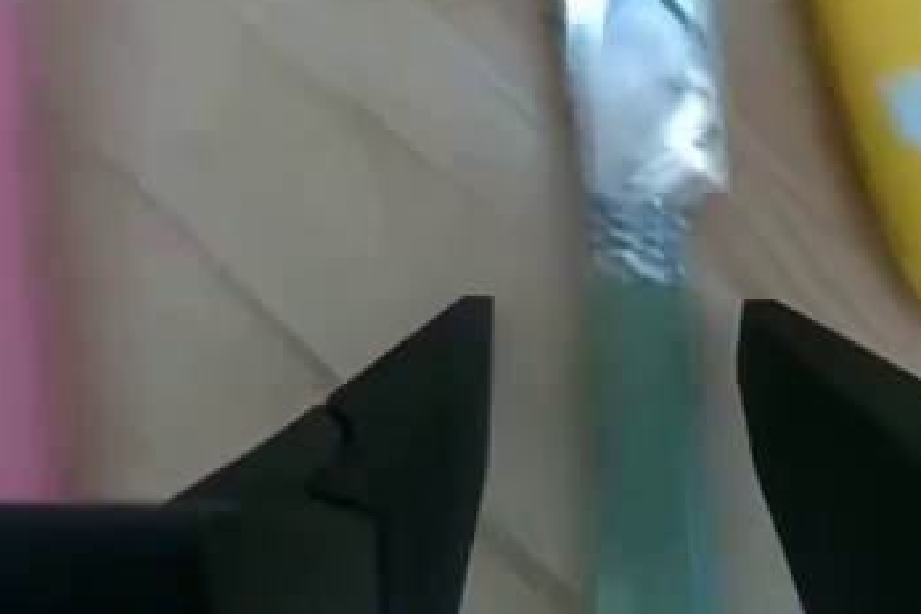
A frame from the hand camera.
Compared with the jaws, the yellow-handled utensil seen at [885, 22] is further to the right in the image.
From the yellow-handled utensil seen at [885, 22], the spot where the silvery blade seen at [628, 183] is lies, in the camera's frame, 3.4 centimetres left, 2.1 centimetres down and 0.1 centimetres forward.
